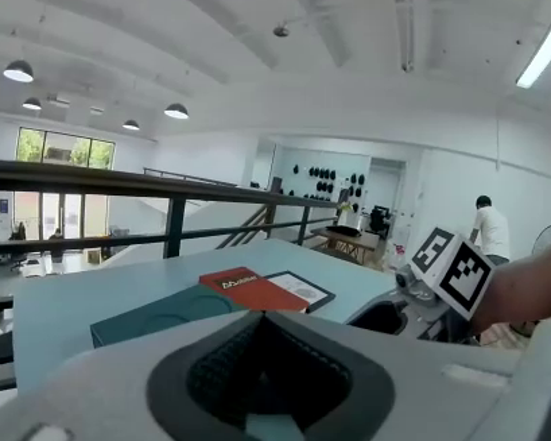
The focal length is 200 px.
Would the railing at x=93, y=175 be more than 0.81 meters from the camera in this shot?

No.

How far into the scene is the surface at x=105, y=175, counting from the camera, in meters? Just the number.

0.47

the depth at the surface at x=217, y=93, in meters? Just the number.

4.82

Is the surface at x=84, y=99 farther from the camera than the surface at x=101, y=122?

No.

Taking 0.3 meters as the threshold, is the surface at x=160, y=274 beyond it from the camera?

Yes.

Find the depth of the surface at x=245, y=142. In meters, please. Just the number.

4.58

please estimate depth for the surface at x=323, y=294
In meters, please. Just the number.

0.62

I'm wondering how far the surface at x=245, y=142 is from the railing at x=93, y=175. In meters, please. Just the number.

4.49

